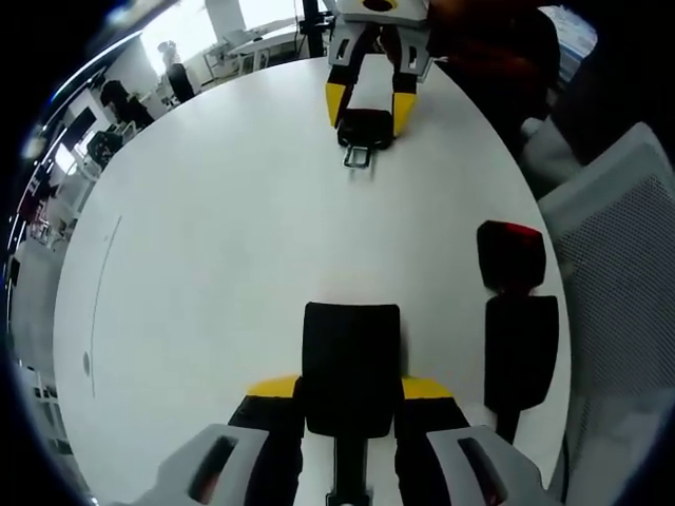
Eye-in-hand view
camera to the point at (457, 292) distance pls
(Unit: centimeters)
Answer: 14.5 cm
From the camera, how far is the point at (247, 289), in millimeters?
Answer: 157 mm
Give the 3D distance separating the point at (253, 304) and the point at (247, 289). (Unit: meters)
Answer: 0.013 m
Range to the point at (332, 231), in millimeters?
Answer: 168 mm
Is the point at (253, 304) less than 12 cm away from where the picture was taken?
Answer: no
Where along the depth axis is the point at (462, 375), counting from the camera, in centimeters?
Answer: 12.4 cm
